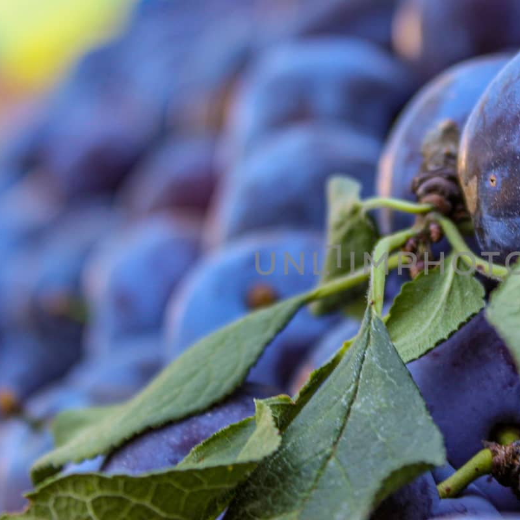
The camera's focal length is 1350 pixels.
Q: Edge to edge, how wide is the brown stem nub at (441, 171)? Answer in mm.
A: Close to 5 millimetres.
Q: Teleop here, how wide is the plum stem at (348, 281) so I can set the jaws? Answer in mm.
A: Roughly 2 millimetres.
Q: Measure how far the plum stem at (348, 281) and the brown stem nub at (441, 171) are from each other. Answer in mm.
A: Roughly 17 millimetres in a straight line.
